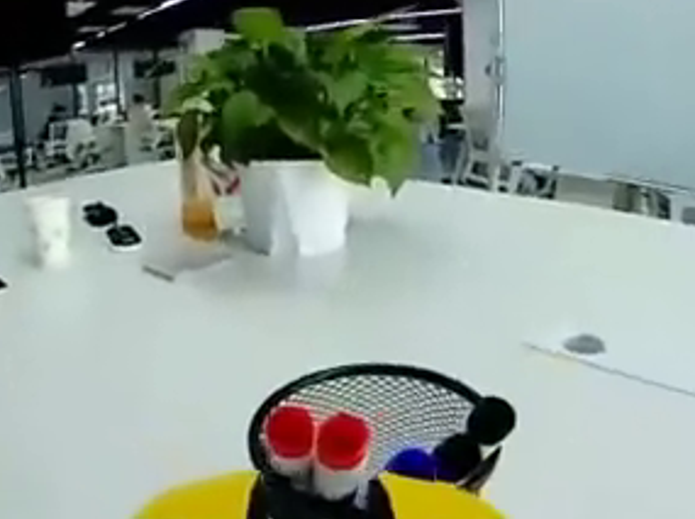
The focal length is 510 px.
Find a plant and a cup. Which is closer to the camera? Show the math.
Plant: at (345, 96), depth: about 54.8 cm
Cup: at (47, 210), depth: about 68.1 cm
Compare the depths: 54.8 < 68.1
Answer: plant
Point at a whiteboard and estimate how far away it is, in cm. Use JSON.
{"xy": [637, 47], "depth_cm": 92.9}
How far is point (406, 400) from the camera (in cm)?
20.0
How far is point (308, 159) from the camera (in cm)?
63.0
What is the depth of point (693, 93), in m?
0.853
